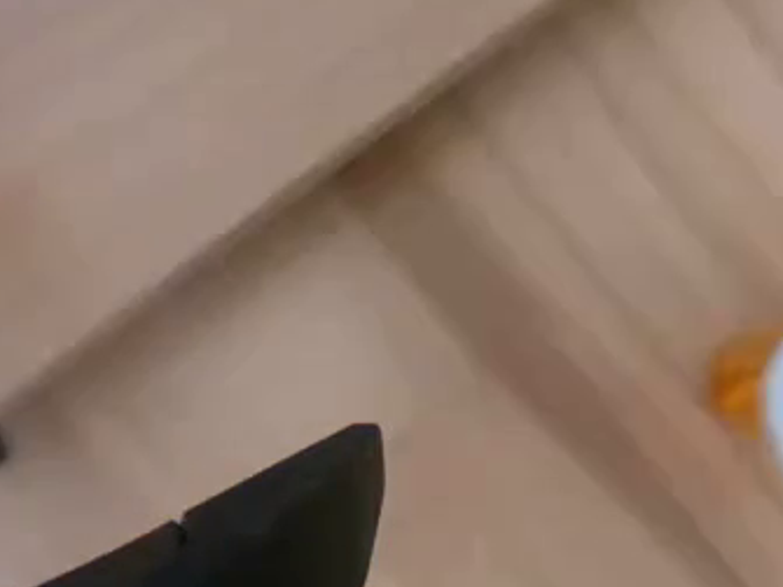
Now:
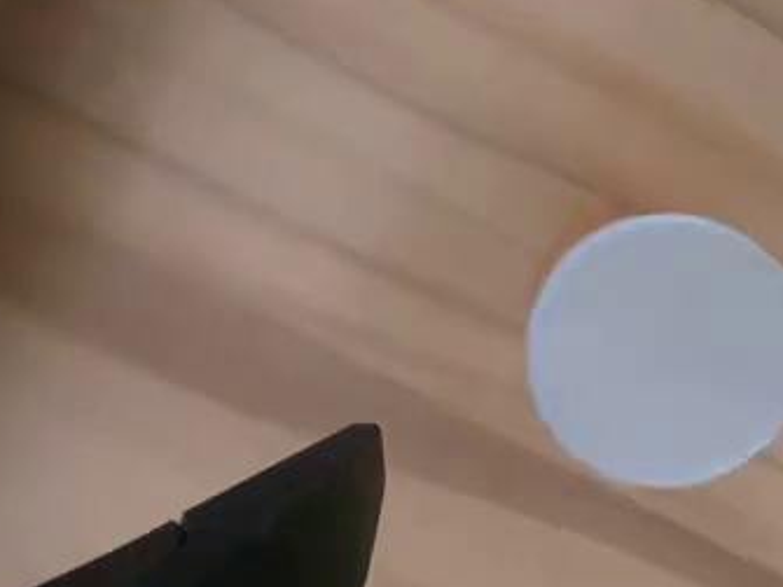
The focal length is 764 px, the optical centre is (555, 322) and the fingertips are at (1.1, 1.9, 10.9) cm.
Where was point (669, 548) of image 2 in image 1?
[715, 579]
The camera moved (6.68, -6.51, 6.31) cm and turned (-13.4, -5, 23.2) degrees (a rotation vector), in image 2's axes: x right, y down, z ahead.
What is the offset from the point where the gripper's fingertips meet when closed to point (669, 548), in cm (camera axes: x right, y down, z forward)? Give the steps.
In image 1: (715, 579)
Lens distortion: small
With the camera's turn undone = (715, 579) rotated by (13.4, 5, -23.2) degrees = (830, 306)
Shift in y = 306 − 548 = -242 px
Pixels from centre = 306 − 322 = -16 px
Depth = (focal length × move down − pixels from centre × move ahead) ÷ shift = (764 × (-6.51) − (-16) × 6.31) ÷ (-242) = (-4973.64 − (-100.96)) ÷ (-242) = -4872.68 ÷ (-242) = 20.1 cm
Right of the camera = (x − centre x) × depth ÷ focal length = (669 − 555) × 20.1 ÷ 764 = 3.0 cm
Down from the camera = (y − centre y) × depth ÷ focal length = (548 − 322) × 20.1 ÷ 764 = 5.9 cm
From the fingertips = (right, down, depth) − fingertips = (3.0, 5.9, 20.1) − (1.1, 1.9, 10.9) = (1.9, 4.0, 9.2) cm
Between the fingers? no
